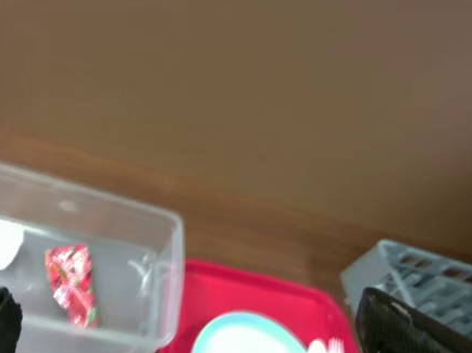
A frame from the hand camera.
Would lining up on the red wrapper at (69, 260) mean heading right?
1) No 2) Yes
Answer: 1
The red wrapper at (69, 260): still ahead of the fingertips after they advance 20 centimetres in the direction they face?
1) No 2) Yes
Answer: 2
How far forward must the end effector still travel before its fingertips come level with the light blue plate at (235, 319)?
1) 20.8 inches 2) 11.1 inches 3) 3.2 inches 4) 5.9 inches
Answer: 2
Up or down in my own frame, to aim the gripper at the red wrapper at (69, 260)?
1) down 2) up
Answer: 1
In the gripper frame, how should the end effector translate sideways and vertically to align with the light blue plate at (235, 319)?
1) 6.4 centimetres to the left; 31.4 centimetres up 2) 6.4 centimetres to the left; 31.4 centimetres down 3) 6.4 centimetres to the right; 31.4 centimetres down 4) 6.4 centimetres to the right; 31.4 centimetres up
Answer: 3
